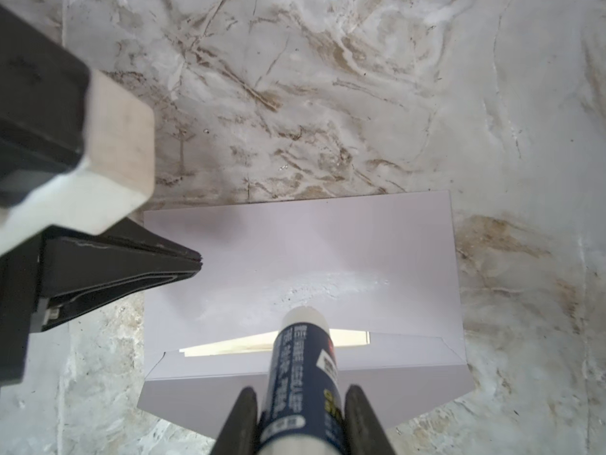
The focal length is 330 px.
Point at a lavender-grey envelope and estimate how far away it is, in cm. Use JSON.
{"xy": [297, 247], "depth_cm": 23.2}
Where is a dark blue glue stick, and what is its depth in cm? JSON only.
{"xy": [304, 357], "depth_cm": 10.9}
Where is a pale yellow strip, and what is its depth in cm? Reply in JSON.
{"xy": [226, 347], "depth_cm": 22.8}
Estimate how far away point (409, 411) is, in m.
0.217
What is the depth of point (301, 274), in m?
0.230
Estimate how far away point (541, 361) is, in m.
0.216
